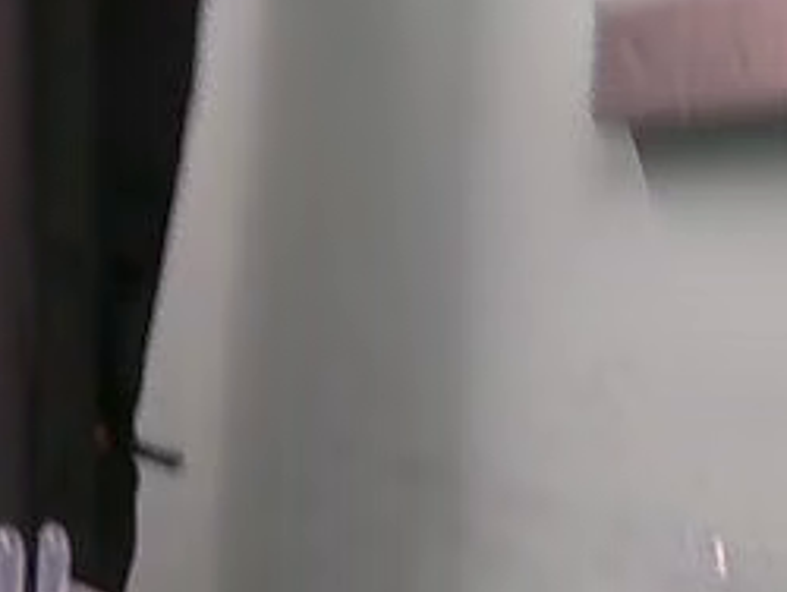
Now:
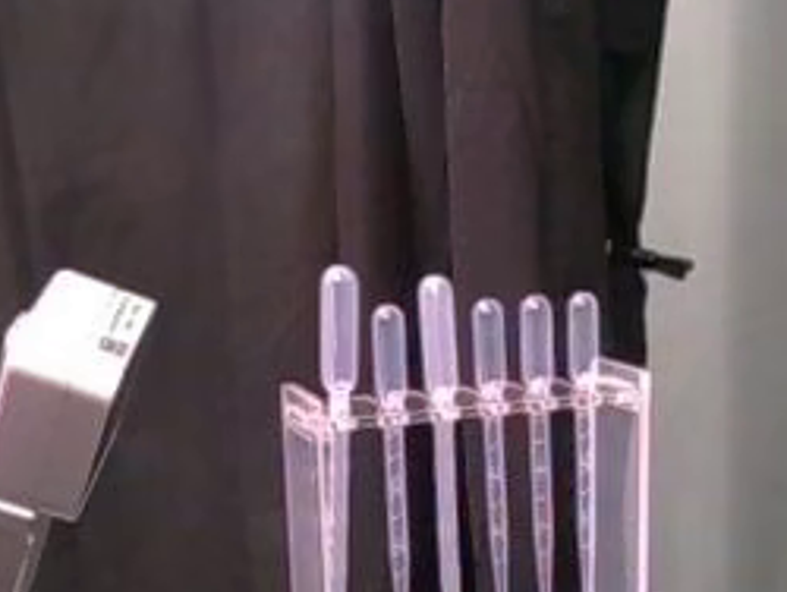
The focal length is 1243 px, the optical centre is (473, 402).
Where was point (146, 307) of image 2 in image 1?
out of view
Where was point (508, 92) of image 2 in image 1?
[5, 304]
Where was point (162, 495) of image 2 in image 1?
out of view
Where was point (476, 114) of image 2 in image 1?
out of view
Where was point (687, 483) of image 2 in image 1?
out of view
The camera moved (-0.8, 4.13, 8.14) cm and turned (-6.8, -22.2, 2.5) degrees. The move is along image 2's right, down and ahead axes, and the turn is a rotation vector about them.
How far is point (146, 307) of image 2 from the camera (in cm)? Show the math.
Match in image 1: out of view, so can't triangulate
Estimated depth ≈ 28.4 cm
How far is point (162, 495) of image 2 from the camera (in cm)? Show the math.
Match in image 1: out of view, so can't triangulate
Estimated depth ≈ 121.7 cm
